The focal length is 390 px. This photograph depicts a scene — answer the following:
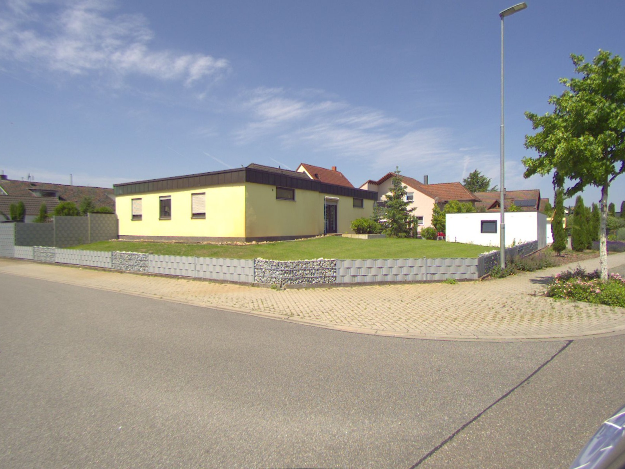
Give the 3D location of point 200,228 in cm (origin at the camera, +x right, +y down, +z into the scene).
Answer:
(-599, -33, 2050)

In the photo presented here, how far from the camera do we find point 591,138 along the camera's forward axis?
9389 millimetres

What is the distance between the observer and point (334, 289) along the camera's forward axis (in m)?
9.81

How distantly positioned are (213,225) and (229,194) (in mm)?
1916

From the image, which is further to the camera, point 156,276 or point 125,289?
point 156,276

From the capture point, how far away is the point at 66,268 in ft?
53.3

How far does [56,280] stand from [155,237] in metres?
9.93

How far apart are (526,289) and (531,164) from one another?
9.67 feet

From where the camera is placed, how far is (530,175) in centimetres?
1032

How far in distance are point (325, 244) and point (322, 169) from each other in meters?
35.6

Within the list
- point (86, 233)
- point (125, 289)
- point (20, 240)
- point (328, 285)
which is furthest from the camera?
point (86, 233)

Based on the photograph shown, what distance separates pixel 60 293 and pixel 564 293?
40.4 feet

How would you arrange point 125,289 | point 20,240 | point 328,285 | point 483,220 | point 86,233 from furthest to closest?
point 483,220, point 86,233, point 20,240, point 125,289, point 328,285

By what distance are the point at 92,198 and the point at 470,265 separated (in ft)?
177

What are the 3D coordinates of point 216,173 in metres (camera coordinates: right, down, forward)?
(-4.88, -2.99, 19.56)

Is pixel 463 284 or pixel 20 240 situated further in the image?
pixel 20 240

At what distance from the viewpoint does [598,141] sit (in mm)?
8776

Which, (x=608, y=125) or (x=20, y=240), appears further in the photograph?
(x=20, y=240)

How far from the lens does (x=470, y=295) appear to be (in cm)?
896

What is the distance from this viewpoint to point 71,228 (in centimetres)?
2296

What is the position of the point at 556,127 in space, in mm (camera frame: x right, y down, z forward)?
(5752, -2434, 9225)

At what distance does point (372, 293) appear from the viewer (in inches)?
362

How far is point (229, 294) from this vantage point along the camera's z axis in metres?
9.42
